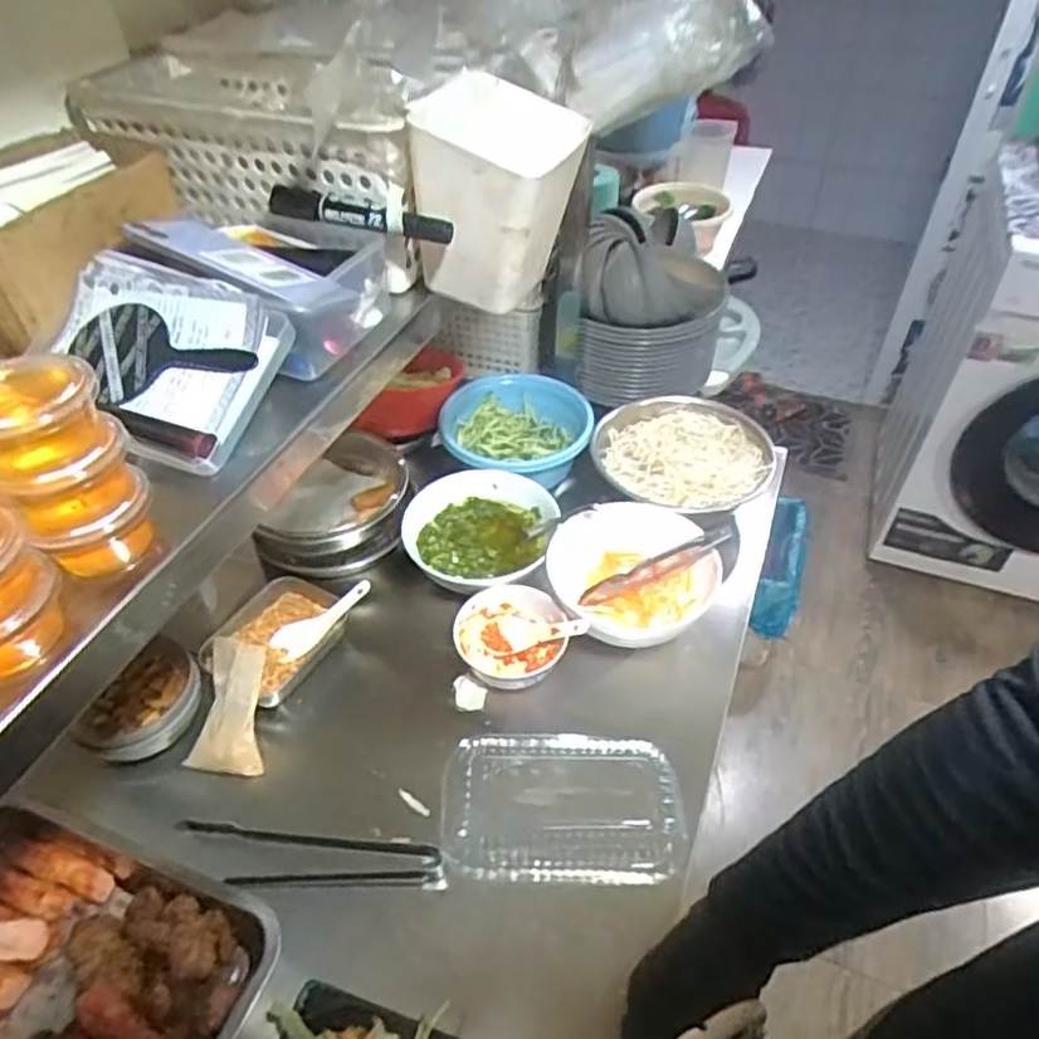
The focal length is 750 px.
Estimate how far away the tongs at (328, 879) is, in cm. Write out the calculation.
Edge pixels: (180, 829), (442, 855)
True span ≈ 22.1 cm
Apparent span = √((442 − 180)² + (855 − 829)²) = 263 px
Distance from the camera = focal length × true span ÷ apparent span = 750 × 22.1 ÷ 263 = 63.0 cm
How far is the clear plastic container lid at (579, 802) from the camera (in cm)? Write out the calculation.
Edge pixels: (440, 807), (684, 814)
True span ≈ 21.4 cm
Apparent span = √((684 − 440)² + (814 − 807)²) = 244 px
Distance from the camera = focal length × true span ÷ apparent span = 750 × 21.4 ÷ 244 = 65.8 cm
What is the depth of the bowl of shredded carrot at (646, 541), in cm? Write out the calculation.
Edge pixels: (546, 573), (723, 573)
True span ≈ 18.8 cm
Apparent span = 723 − 546 = 177 px
Distance from the camera = focal length × true span ÷ apparent span = 750 × 18.8 ÷ 177 = 79.7 cm
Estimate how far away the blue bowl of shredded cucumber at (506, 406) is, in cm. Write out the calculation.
Edge pixels: (445, 402), (589, 444)
True span ≈ 19.6 cm
Apparent span = √((589 − 445)² + (444 − 402)²) = 150 px
Distance from the camera = focal length × true span ÷ apparent span = 750 × 19.6 ÷ 150 = 98.0 cm
